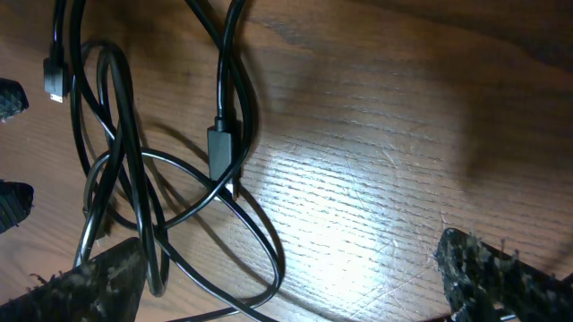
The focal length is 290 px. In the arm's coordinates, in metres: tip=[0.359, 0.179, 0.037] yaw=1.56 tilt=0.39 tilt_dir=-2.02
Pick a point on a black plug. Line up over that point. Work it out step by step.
Black plug: pixel (56, 75)
Spot straight below the gripper: (318, 210)
Offset right in the image ~ -0.150 m
Offset up in the image ~ 0.061 m
Image right, in the arm's axes = (cos(yaw), sin(yaw)) = (cos(1.56), sin(1.56)) = (0.011, 1.000)
Image up, in the arm's axes = (-sin(yaw), cos(yaw)) = (-1.000, 0.011)
Move = offset right * image right + offset up * image up = -0.150 * (0.011, 1.000) + 0.061 * (-1.000, 0.011) = (-0.063, -0.149) m
Goal = tip + move = (0.359, 0.179) + (-0.063, -0.149) = (0.296, 0.030) m
Length of the move = sqrt((-0.063)**2 + (-0.149)**2) = 0.162 m
Lined up already (within 0.02 m)? 0.162 >= 0.02, so no
